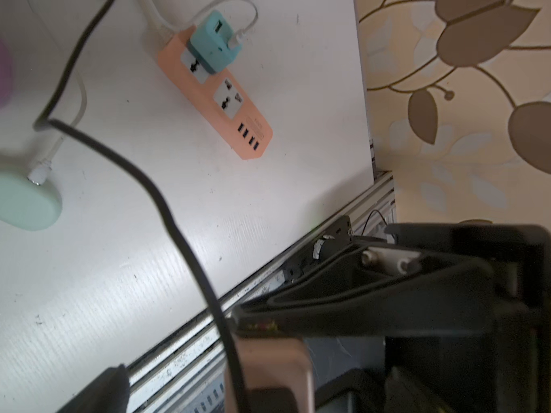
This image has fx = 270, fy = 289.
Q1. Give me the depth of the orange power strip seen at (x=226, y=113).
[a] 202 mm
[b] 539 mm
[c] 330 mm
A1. c

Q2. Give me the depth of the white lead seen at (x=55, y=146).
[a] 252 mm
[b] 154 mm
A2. a

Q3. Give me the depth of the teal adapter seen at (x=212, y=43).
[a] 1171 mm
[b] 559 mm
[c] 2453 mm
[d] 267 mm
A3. d

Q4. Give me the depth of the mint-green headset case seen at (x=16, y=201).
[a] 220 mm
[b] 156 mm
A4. a

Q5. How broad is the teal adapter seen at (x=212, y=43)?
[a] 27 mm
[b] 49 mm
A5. b

